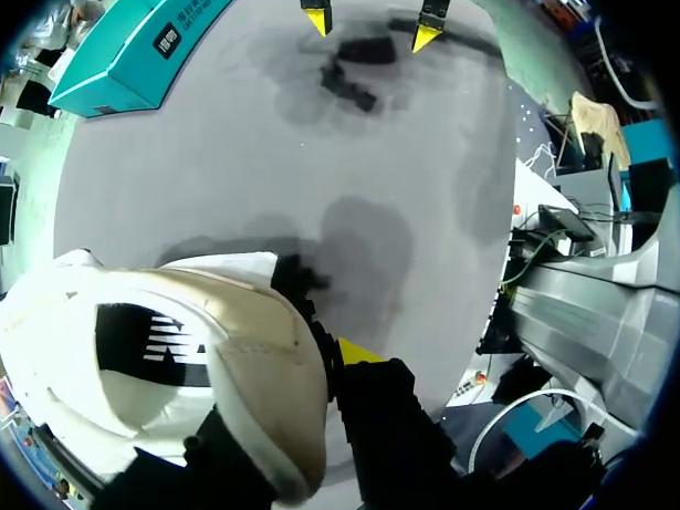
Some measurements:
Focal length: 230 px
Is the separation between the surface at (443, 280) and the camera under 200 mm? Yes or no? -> No
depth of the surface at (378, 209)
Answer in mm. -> 300 mm
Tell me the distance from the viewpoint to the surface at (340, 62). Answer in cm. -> 26.9 cm
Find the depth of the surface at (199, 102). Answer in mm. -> 256 mm
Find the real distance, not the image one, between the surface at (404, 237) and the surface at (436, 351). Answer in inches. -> 7.6 in
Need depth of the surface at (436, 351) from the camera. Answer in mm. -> 333 mm
